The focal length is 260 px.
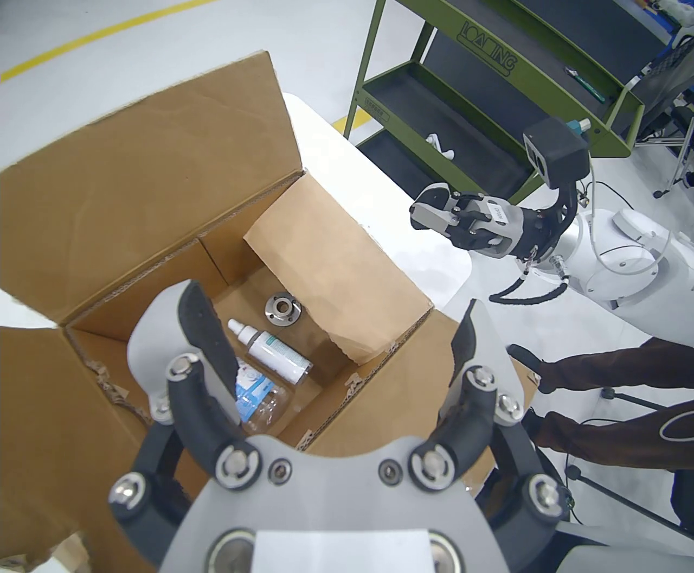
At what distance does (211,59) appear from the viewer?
4.678ft

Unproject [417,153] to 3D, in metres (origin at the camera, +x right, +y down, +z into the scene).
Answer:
(0.272, -0.466, 0.879)

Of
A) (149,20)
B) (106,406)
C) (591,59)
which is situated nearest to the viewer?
(106,406)

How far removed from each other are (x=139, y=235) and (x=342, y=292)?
215mm

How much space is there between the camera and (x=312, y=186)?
0.328m

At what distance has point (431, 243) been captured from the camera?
1.733ft

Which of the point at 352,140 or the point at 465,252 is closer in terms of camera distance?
the point at 465,252

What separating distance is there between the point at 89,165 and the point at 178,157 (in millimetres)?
68

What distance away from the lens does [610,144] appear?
52.5 centimetres

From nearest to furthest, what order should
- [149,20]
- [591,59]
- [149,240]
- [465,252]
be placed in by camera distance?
1. [149,240]
2. [465,252]
3. [591,59]
4. [149,20]

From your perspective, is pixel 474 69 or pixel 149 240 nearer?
pixel 149 240

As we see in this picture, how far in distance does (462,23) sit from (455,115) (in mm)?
470

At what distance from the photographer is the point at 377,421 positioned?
0.774 feet

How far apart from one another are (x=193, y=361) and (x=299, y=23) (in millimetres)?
2518

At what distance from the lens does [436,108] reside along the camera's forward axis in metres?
0.992

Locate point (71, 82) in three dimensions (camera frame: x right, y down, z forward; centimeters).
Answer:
(-140.2, -108.1, 118.8)

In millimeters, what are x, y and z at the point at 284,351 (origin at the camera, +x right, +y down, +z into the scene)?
(-77, 90, 372)

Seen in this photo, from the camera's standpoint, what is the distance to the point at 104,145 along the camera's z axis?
18.7cm

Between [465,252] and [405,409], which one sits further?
[465,252]

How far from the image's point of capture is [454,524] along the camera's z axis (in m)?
0.049

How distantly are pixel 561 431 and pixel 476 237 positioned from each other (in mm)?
1067

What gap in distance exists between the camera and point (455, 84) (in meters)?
1.070

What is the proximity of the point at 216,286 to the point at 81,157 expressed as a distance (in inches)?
9.28
